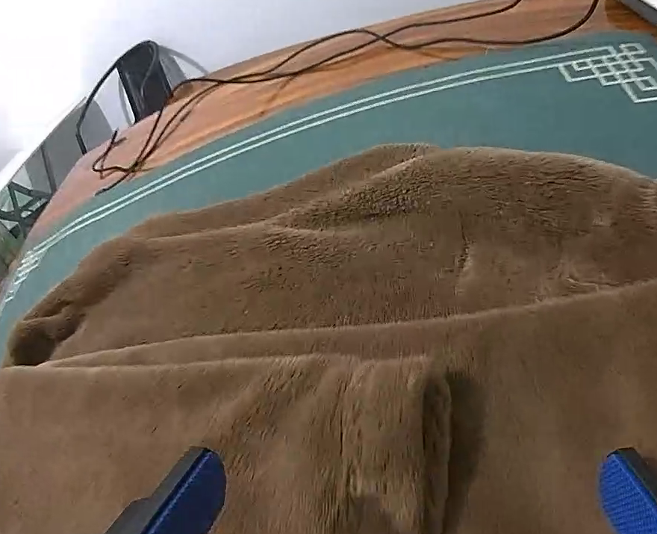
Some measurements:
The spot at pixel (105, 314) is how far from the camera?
approximately 11.3 inches
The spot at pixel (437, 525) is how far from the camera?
approximately 4.1 inches
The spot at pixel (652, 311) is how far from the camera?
approximately 4.1 inches
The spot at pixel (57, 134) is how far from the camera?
approximately 76.4 inches
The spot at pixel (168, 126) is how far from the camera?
approximately 22.2 inches
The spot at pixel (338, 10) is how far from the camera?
approximately 63.6 inches
